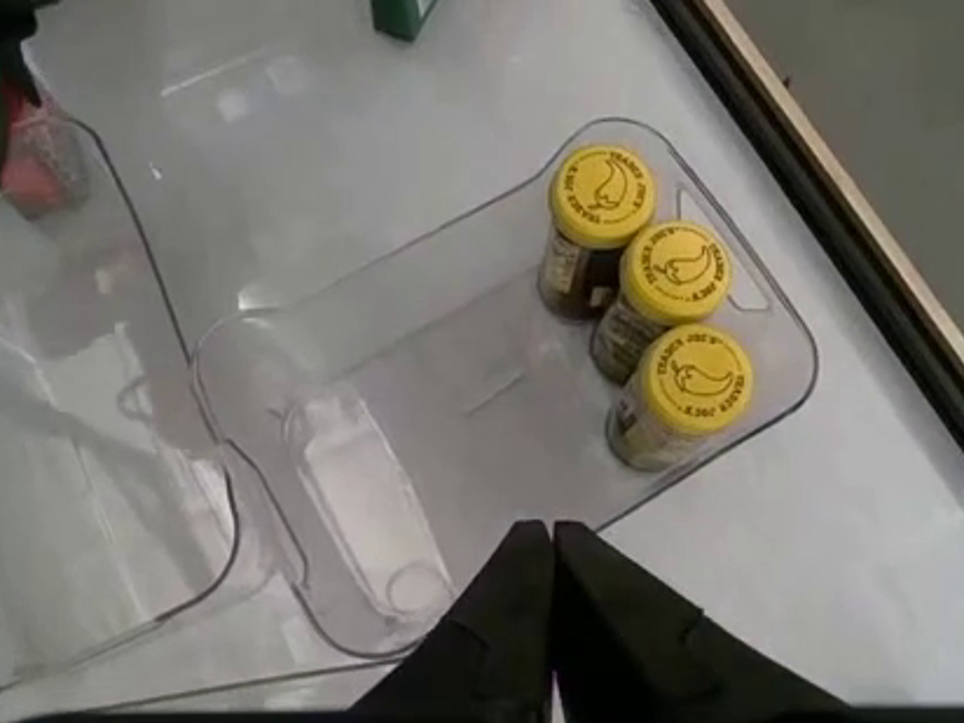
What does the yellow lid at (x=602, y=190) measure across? About 4.9 cm, judging by the image.
